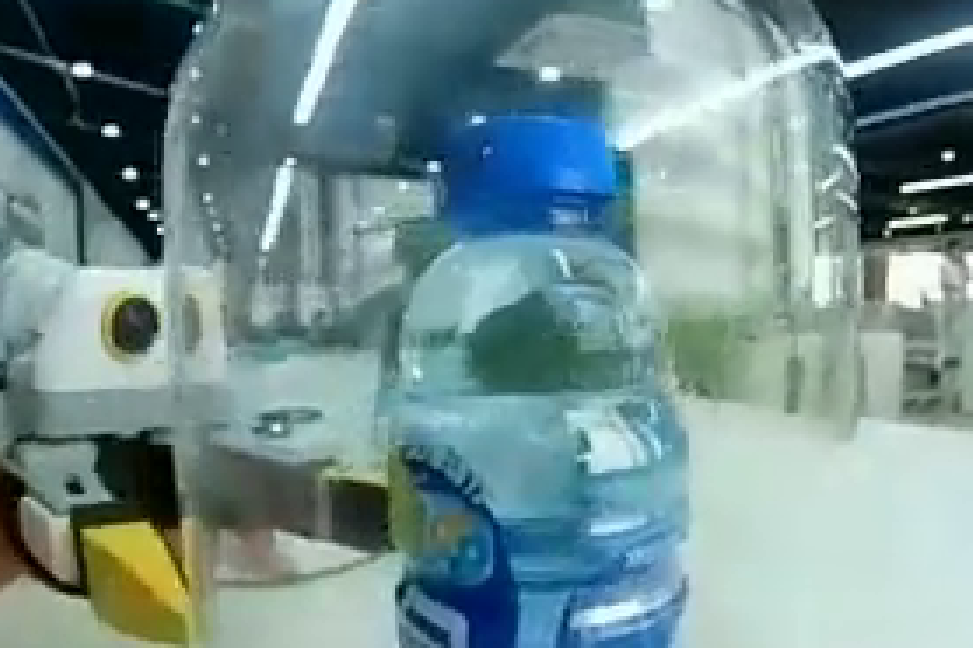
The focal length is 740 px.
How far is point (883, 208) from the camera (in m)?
5.407
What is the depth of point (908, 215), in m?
5.311
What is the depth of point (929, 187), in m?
5.080
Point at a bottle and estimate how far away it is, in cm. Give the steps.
Location: (537, 411)
Endpoints: (397, 538), (684, 528)
Size in pixels = √((684 - 397)² + (538 - 528)²) = 287 px
Physical size ≈ 6.0 cm
Distance from the camera = focal length · physical size / size in pixels = 740 · 6.0 / 287 = 15.5 cm
